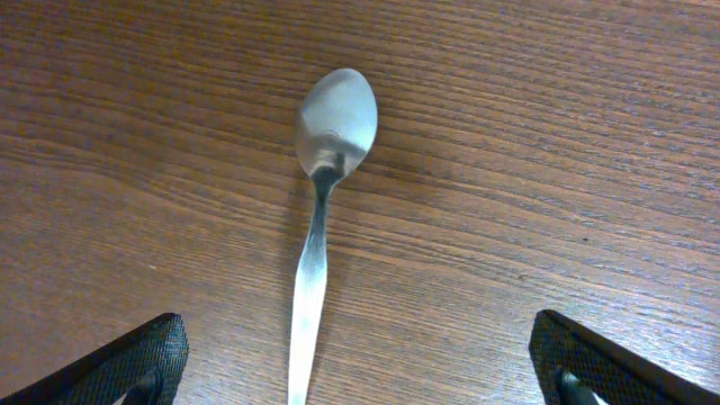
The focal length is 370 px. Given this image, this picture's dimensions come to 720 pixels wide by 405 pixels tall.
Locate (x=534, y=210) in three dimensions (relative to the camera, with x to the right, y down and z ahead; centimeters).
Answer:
(6.1, 0.3, 12.8)

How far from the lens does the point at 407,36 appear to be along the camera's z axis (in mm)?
127

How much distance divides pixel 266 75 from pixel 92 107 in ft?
0.244

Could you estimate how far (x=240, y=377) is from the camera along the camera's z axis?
0.153m

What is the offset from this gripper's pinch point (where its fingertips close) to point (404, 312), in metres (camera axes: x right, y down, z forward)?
(0.017, 0.008, 0.044)

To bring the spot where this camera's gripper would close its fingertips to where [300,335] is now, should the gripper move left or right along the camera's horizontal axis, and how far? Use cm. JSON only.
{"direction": "left", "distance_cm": 2.2}

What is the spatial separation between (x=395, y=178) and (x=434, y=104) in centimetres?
2.9

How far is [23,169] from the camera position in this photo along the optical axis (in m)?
0.154

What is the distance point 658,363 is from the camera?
0.425ft

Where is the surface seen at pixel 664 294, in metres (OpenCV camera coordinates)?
(0.106, 0.032, 0.126)

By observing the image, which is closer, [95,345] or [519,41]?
[519,41]

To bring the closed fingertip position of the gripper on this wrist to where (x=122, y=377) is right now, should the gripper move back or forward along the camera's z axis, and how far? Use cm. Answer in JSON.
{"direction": "back", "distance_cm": 2.5}

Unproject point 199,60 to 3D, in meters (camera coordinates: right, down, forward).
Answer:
(-0.061, -0.054, 0.138)

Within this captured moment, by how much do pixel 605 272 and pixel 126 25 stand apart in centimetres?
20.0

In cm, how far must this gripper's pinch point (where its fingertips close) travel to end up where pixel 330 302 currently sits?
4.9

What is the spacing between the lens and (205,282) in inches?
5.87

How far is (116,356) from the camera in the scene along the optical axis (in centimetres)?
7.0

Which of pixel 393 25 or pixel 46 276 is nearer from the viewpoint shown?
pixel 393 25

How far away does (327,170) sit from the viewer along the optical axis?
0.125 m

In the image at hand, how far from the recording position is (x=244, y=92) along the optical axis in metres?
0.137

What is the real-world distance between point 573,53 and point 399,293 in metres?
0.102

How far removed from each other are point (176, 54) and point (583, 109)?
0.488 feet

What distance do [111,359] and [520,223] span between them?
0.401 feet

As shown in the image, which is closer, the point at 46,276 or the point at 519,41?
the point at 519,41

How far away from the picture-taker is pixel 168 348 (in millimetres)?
87
